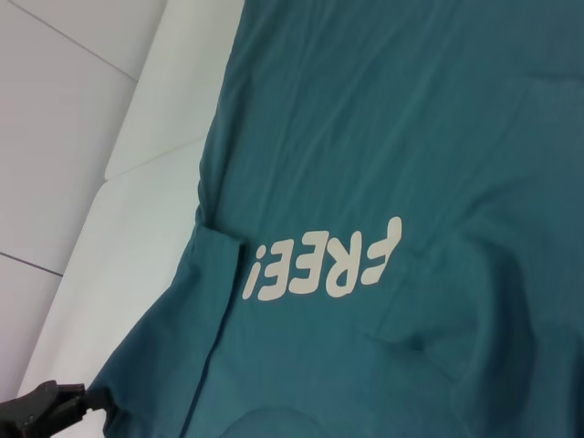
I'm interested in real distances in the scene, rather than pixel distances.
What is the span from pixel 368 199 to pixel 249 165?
0.651 ft

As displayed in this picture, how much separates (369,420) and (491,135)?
193 millimetres

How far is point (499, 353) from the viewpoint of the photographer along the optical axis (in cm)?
28.3

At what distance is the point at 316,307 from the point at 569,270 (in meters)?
0.184

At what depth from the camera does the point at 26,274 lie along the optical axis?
92.0 centimetres

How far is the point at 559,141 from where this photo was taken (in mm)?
315

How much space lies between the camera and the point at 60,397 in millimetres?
499

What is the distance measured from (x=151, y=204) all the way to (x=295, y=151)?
0.991ft

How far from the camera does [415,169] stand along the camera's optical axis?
393 mm

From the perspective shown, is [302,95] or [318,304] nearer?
[318,304]

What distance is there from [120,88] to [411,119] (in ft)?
2.562

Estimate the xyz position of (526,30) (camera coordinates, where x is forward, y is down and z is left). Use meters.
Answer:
(0.370, -0.126, -0.151)

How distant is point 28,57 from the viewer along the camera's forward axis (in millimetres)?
948

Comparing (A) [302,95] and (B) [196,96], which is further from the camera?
(B) [196,96]

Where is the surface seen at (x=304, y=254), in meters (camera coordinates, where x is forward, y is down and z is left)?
(0.449, 0.027, -0.005)

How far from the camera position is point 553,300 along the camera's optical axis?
27.9cm

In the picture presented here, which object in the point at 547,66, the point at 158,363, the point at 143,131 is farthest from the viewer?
the point at 143,131

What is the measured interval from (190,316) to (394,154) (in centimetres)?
25.9

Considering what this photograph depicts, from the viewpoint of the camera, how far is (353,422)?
0.340 m

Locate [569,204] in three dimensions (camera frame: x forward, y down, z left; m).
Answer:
(0.294, -0.008, -0.144)

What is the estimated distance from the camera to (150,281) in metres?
0.654

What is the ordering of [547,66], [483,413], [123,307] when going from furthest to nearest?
[123,307] > [547,66] > [483,413]
